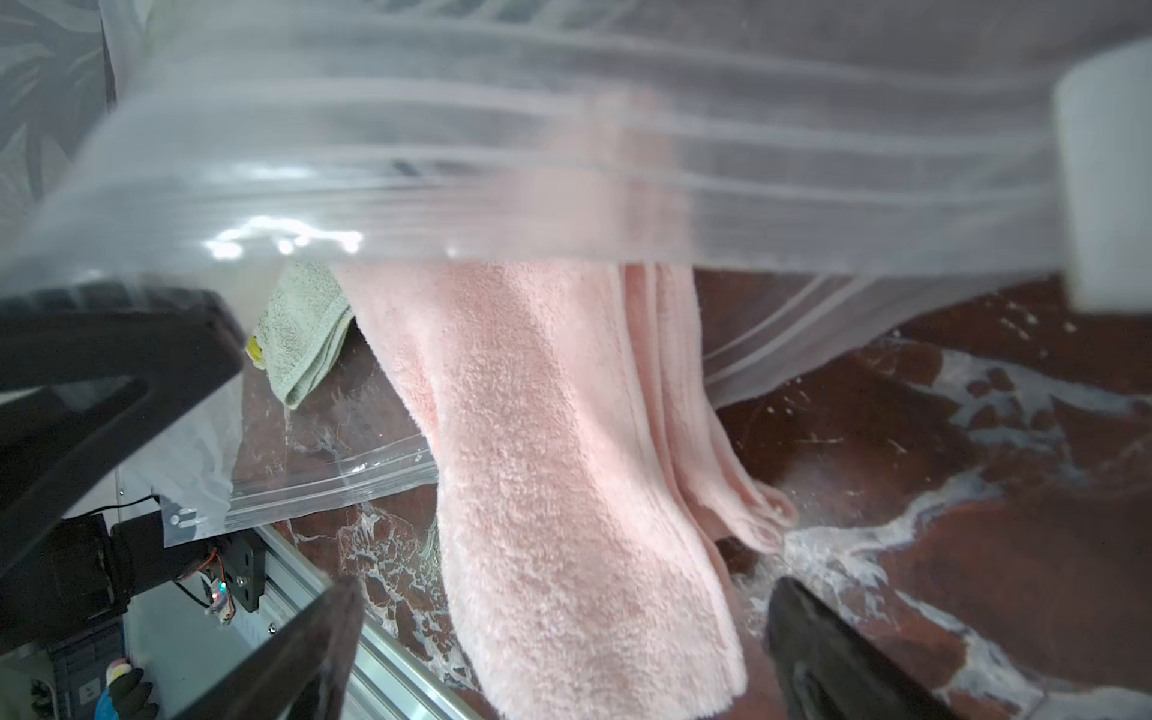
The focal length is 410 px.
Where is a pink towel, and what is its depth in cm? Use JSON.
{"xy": [542, 361], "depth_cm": 15.2}
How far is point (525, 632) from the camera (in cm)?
13.5
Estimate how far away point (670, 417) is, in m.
0.13
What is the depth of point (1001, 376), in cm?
11.8
